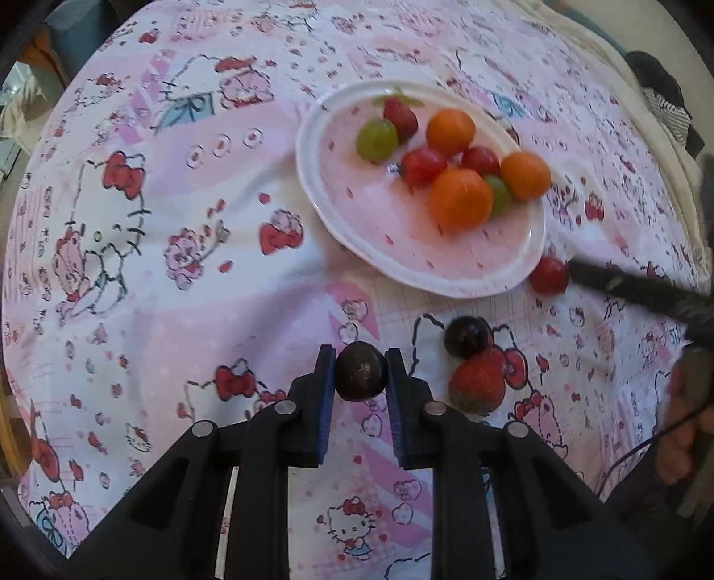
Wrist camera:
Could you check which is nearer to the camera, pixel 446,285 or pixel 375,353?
Pixel 375,353

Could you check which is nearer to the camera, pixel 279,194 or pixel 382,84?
Pixel 279,194

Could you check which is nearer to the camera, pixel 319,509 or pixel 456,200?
Pixel 319,509

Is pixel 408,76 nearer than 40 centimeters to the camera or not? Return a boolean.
True

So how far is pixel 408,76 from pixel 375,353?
25.0 centimeters

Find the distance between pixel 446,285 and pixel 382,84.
18.0 centimeters

